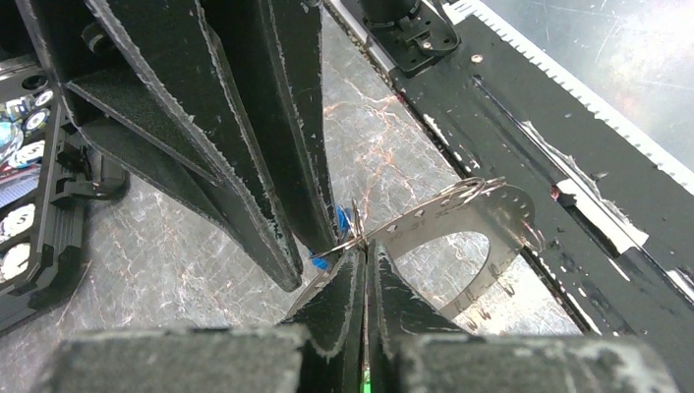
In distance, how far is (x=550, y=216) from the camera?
1.029 feet

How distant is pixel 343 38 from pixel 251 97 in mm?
425

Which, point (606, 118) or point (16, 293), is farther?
point (16, 293)

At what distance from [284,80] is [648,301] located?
28.1 centimetres

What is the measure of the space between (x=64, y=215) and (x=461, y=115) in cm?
41.9

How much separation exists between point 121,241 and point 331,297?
0.44 meters

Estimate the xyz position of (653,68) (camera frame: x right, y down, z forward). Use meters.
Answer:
(0.258, -0.108, 0.340)

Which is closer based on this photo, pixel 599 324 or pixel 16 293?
pixel 599 324

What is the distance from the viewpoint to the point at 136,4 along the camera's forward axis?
0.246 ft

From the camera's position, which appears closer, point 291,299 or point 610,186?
point 610,186

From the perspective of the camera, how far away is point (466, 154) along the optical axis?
0.37 metres

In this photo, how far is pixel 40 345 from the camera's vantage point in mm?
435

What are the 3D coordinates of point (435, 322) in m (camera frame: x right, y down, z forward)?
(0.017, 0.024, 0.079)

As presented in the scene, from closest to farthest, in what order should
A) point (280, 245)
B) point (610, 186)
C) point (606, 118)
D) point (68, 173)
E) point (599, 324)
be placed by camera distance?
point (280, 245) → point (599, 324) → point (610, 186) → point (606, 118) → point (68, 173)

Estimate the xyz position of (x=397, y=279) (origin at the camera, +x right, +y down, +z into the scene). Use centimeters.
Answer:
(1.3, 2.1, 10.7)

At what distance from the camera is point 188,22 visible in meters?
0.08

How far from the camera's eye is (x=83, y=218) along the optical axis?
51.1 centimetres

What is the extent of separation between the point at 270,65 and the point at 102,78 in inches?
1.79

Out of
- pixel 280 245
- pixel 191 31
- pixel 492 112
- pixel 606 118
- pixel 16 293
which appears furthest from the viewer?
pixel 16 293

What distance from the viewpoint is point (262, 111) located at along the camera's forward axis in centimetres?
11.5

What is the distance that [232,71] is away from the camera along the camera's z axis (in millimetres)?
115

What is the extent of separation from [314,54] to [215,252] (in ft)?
1.12

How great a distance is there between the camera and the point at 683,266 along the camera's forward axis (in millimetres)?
262
